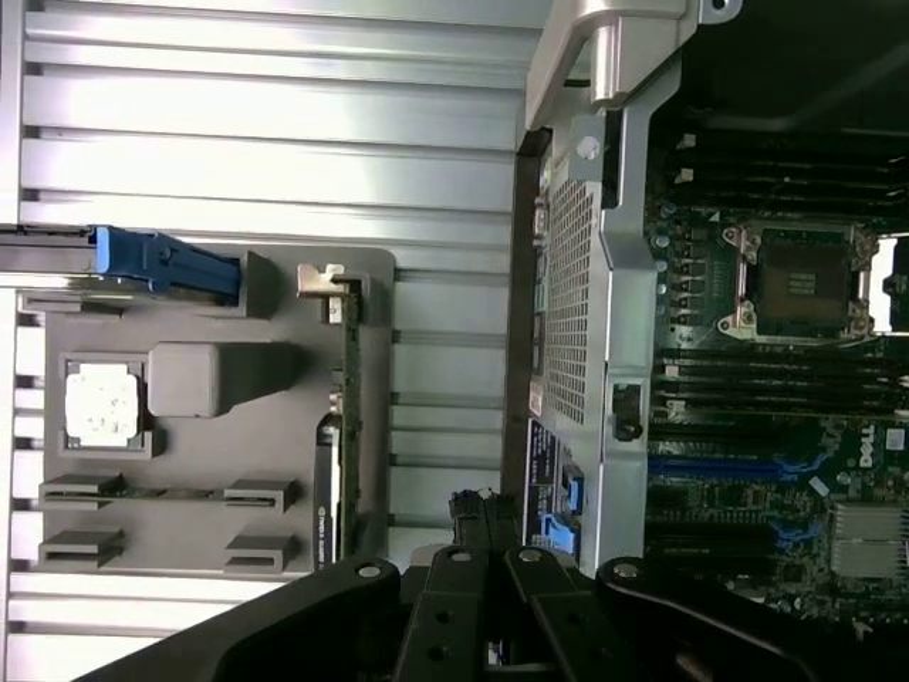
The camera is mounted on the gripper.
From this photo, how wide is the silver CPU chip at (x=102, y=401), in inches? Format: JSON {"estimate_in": 1.7}
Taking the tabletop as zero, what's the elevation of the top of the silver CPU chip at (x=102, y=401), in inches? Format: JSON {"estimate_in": 0.9}
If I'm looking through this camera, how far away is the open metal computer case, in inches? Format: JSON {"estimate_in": 13.5}
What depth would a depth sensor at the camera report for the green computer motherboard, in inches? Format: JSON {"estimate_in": 13.6}
